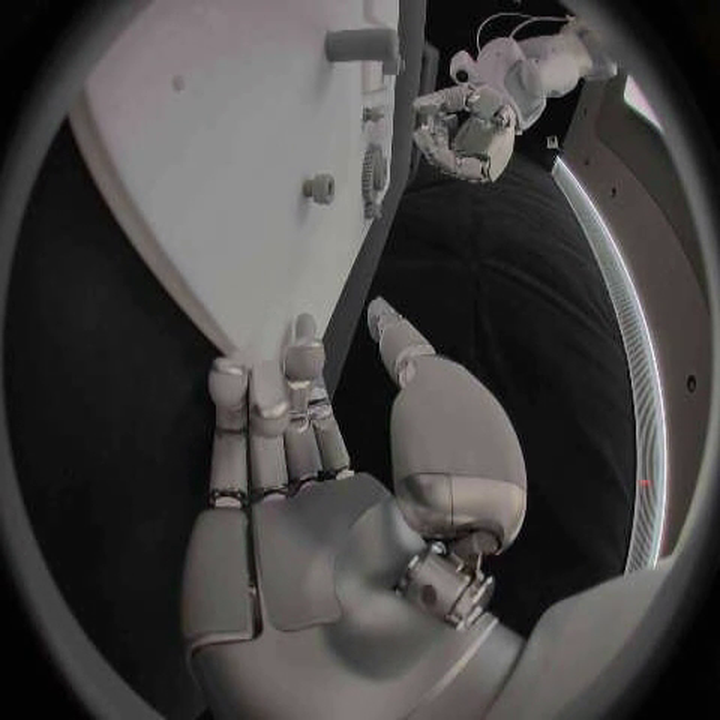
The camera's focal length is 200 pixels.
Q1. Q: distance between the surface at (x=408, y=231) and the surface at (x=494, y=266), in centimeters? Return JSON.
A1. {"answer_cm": 43.2}

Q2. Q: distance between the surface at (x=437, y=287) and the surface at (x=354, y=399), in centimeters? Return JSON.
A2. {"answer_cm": 51.1}

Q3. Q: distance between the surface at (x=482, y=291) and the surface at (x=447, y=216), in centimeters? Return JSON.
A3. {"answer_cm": 38.3}

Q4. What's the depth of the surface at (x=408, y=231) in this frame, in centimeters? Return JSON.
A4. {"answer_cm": 89.0}

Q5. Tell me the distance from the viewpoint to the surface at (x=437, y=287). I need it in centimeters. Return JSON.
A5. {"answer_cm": 79.2}

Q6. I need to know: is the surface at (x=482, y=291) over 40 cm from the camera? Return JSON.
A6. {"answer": true}

